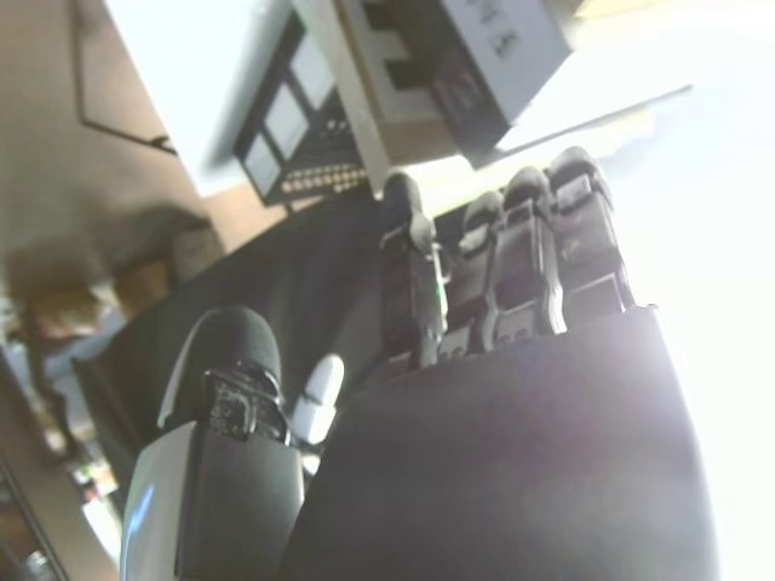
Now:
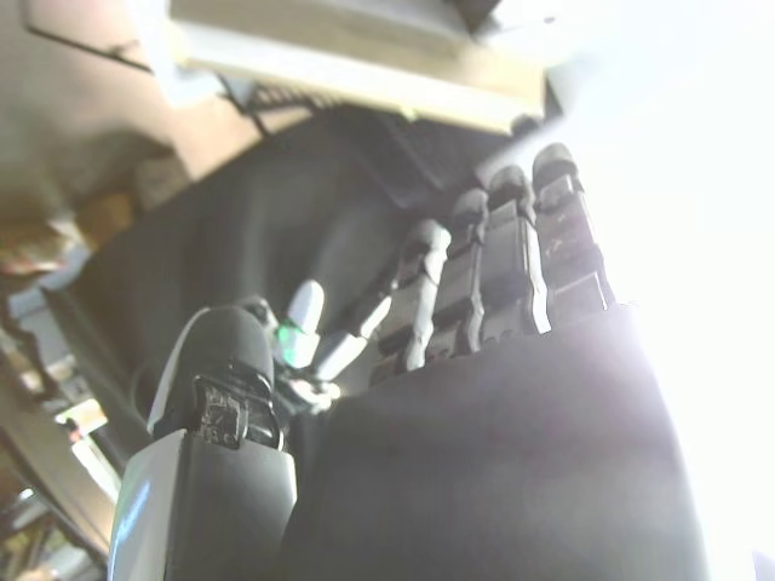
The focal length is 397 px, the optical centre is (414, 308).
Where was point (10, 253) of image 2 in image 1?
[51, 318]
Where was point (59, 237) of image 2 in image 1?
[98, 303]
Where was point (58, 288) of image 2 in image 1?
[87, 359]
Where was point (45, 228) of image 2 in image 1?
[86, 294]
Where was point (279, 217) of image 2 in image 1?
[301, 293]
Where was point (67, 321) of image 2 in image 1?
[92, 392]
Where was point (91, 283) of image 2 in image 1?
[118, 355]
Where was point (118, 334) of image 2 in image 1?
[139, 406]
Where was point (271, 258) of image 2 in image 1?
[292, 333]
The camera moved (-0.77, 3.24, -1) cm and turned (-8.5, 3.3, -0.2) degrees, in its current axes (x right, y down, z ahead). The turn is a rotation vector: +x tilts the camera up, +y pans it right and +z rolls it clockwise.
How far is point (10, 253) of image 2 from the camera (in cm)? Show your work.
Match in image 1: (51, 318)
Lens distortion: too large to triangulate
Depth by eye ≈ 244.2 cm
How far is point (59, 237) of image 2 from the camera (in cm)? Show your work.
Match in image 1: (98, 303)
Lens distortion: small
Corrected for the turn = (98, 303) rotated by (8.5, -3.3, 0.2) degrees = (54, 241)
Parallax in x = 54 - 59 = -5 px, too small to triangulate
Depth by eye ≈ 273.1 cm
